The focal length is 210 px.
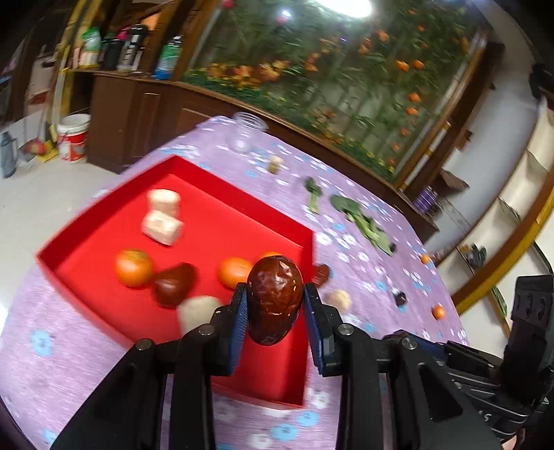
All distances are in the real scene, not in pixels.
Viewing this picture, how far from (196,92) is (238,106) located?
303 mm

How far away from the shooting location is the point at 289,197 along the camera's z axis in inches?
16.72

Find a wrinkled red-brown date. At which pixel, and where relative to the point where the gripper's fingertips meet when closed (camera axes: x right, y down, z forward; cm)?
(274, 297), offset (-0.1, -0.3, -2.7)

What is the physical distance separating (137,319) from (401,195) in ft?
5.907

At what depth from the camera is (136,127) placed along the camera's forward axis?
107.6cm

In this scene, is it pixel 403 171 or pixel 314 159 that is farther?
pixel 403 171

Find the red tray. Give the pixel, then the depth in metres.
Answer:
[104, 214], 0.162 metres

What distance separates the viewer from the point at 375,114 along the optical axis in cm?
123.5

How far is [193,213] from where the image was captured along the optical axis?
0.252 meters

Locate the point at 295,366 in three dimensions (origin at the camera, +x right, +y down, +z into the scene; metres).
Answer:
(0.017, 0.118, 0.162)

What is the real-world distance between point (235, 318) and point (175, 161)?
0.263 m

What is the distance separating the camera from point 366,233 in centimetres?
47.0

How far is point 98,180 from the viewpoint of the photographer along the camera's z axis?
1085 mm

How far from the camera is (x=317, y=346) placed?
0.245 feet

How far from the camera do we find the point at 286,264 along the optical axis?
11.4 centimetres

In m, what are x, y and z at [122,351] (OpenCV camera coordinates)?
(-0.119, 0.091, 0.113)

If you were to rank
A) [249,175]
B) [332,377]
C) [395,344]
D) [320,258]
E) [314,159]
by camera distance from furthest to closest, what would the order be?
[314,159] → [249,175] → [320,258] → [332,377] → [395,344]

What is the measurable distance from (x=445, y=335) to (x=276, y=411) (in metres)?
0.463

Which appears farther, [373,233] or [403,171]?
[403,171]
